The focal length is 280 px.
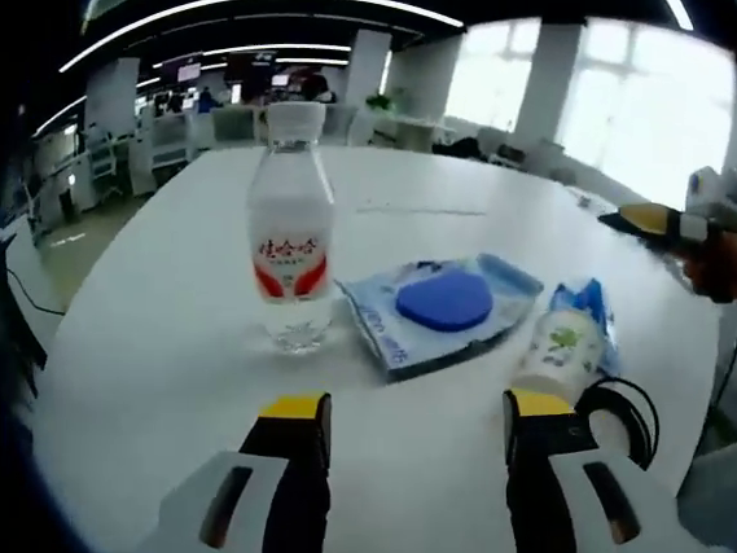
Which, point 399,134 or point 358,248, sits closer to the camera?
point 358,248

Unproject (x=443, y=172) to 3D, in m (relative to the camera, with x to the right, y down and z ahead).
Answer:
(0.221, -0.317, 0.771)

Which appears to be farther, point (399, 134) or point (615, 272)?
point (399, 134)

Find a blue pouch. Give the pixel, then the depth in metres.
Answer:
(441, 306), 0.255 metres

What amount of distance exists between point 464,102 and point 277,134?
4.33 meters

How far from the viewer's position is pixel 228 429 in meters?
0.15

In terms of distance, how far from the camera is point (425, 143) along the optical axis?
2839 mm

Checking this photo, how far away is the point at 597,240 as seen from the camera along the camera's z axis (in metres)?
0.55

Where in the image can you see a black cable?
(622, 413)

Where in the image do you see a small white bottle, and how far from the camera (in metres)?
(561, 346), 0.160 metres

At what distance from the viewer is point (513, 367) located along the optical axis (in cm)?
21.3

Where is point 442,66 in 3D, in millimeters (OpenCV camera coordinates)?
(1115, -3631, 3594)

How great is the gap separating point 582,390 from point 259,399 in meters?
0.24

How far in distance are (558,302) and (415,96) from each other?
5.43m

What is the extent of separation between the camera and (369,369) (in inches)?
8.11

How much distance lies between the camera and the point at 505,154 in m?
2.26

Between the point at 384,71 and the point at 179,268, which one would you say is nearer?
the point at 179,268

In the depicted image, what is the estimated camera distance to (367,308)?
0.23 m

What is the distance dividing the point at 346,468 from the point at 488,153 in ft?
9.78

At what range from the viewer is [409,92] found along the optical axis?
452.9cm
